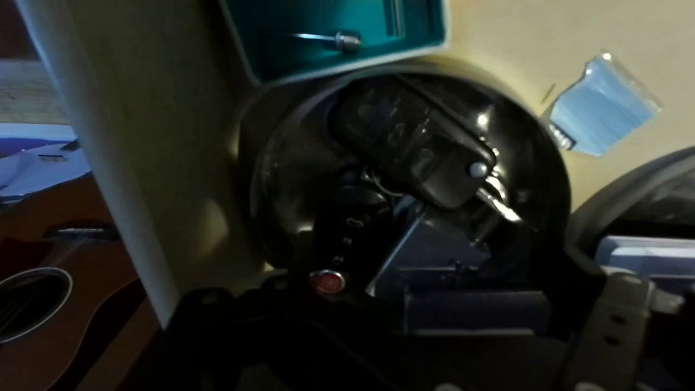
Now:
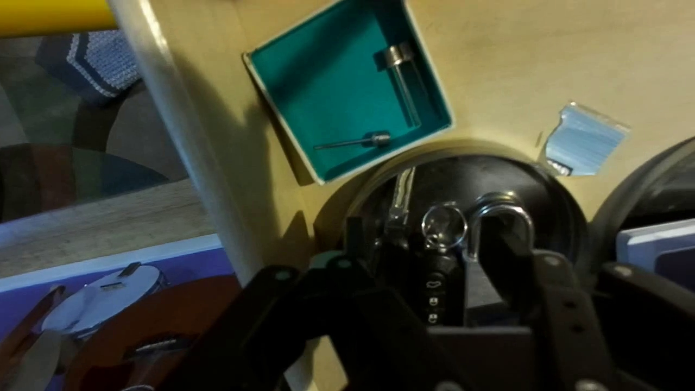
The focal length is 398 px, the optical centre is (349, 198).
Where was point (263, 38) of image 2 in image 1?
out of view
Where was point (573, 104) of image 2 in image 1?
[606, 57]
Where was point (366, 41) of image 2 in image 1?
out of view
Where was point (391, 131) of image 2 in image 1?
[363, 34]
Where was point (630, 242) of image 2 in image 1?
[615, 252]
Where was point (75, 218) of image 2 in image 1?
[22, 74]
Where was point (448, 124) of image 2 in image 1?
[440, 41]
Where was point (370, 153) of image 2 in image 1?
[330, 58]
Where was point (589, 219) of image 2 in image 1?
[574, 209]
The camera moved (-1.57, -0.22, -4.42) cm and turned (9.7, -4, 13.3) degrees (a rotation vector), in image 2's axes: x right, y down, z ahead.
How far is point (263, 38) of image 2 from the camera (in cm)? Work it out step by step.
In image 1: out of view, so can't triangulate
Depth ≈ 18.0 cm
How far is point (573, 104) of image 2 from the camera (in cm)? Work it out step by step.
In image 1: (606, 57)
Lens distortion: small
With the camera's turn undone = (606, 57) rotated by (-9.7, 4, -13.3) degrees = (599, 67)
Parallax in y = 67 − 104 = -37 px
Pixels from centre = 67 − 198 = -131 px
Depth = (focal length × move down − pixels from centre × move ahead) ÷ parallax = (398 × (-0.22) − (-131) × (-4.42)) ÷ (-37) = (-87.56 − 579.02) ÷ (-37) = -666.58 ÷ (-37) = 18.0 cm
